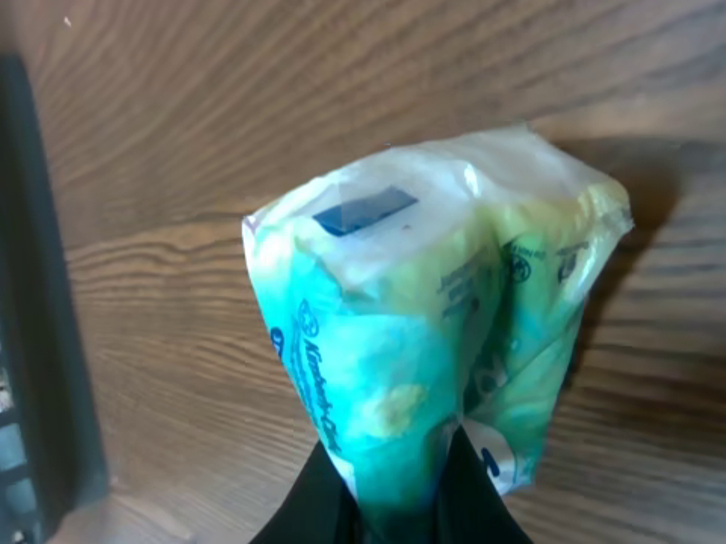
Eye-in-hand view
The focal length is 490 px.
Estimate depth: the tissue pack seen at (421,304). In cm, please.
5.8 centimeters

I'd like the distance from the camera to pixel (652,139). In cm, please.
8.5 centimeters

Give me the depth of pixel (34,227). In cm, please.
34.1 centimeters

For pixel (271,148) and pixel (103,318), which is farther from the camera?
Pixel (103,318)

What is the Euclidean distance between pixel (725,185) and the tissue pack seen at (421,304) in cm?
6.0 centimeters

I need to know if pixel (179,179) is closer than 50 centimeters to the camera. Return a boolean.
True

